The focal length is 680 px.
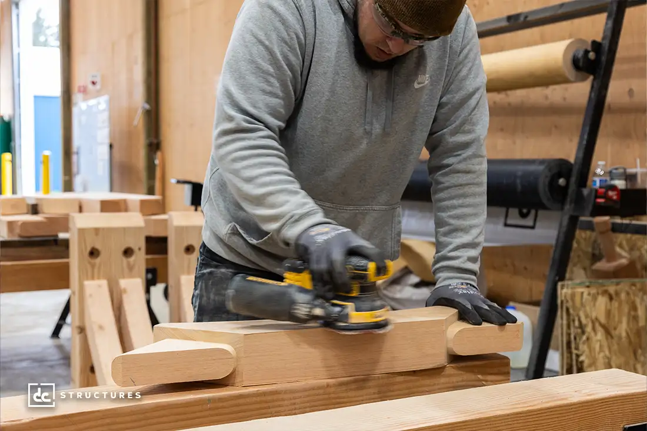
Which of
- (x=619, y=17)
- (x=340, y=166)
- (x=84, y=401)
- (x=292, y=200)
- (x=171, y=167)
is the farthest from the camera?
(x=171, y=167)

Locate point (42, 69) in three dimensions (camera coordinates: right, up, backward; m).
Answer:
(-0.70, 0.36, -1.70)

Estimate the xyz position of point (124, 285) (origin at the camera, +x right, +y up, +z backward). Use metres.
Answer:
(-0.64, -0.22, -2.18)

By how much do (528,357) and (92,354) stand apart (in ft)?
6.84

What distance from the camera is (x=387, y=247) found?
53.2 inches

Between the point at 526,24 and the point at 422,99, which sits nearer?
the point at 422,99

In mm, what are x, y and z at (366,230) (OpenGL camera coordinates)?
(82, -28, -1296)

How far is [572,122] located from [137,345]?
8.06 ft

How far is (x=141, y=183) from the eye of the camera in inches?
272

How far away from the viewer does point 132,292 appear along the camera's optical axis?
2.18 m

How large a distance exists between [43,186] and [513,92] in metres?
2.55

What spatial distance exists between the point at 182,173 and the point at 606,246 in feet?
14.4

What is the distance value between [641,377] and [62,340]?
3742 mm

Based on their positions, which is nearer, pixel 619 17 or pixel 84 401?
pixel 84 401

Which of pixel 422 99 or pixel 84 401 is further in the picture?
pixel 422 99

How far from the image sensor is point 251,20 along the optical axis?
108 centimetres

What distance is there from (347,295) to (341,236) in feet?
0.27

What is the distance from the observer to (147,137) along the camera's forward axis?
693 cm

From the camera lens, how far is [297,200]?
102 centimetres

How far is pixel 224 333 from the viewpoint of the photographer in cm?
96

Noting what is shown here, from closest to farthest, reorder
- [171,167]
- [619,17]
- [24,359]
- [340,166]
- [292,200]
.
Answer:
[292,200], [340,166], [619,17], [24,359], [171,167]

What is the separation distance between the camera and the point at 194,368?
0.92 meters

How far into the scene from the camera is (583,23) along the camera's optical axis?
11.1 feet
